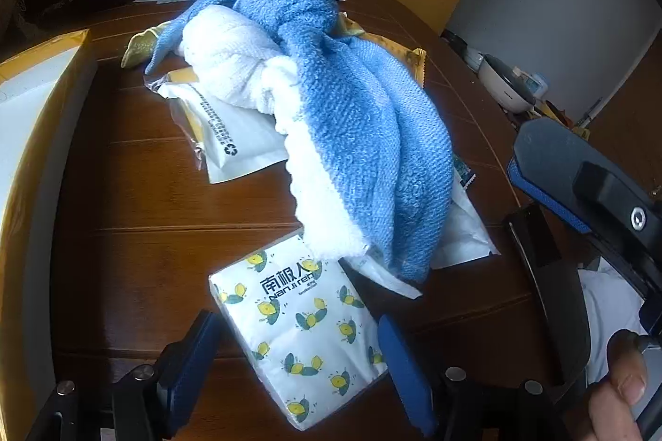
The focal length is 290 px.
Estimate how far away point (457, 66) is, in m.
0.34
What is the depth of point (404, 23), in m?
0.38
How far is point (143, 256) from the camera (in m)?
0.13
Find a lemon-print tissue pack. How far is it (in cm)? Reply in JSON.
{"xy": [302, 338], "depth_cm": 10.9}
